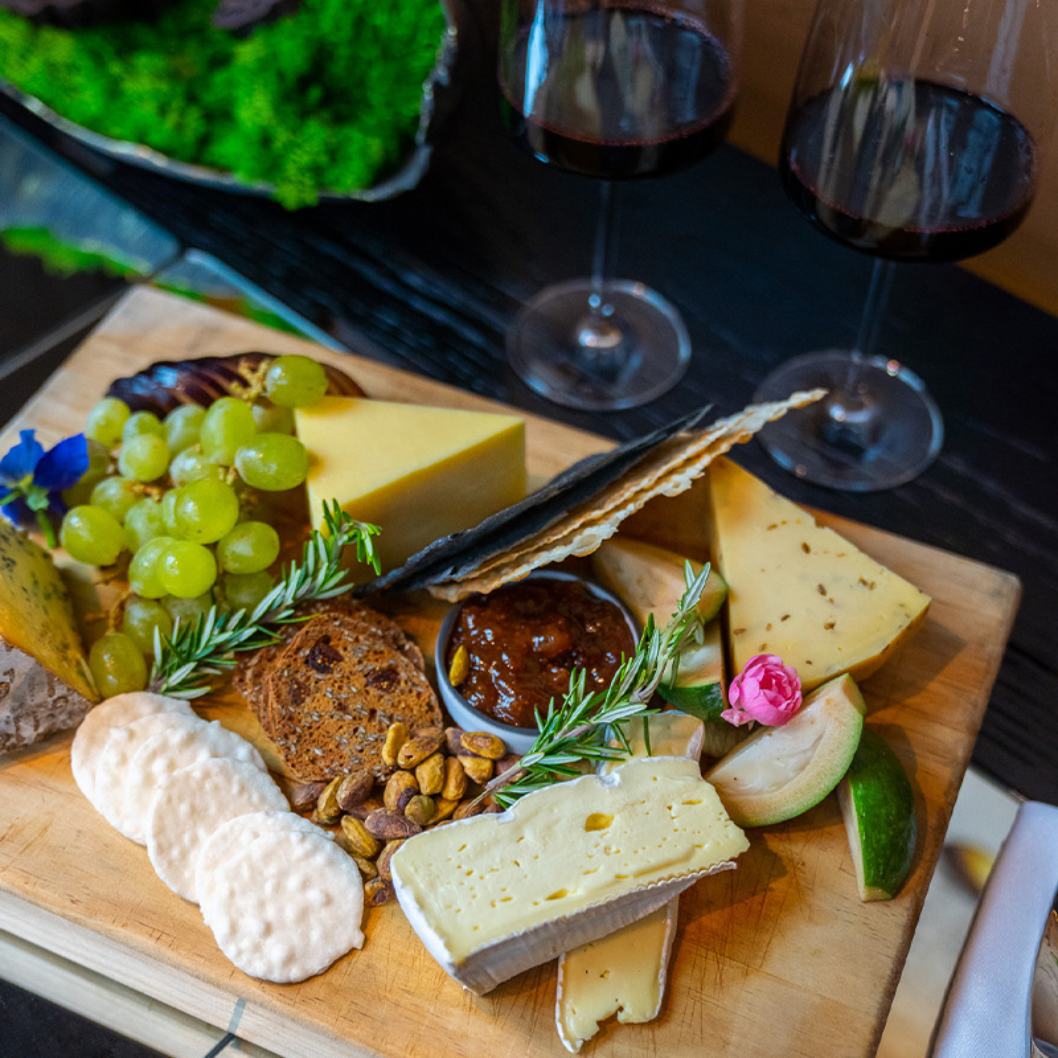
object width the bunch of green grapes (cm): 7
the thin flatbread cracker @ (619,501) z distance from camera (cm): 49
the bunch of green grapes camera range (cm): 50
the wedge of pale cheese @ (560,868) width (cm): 4
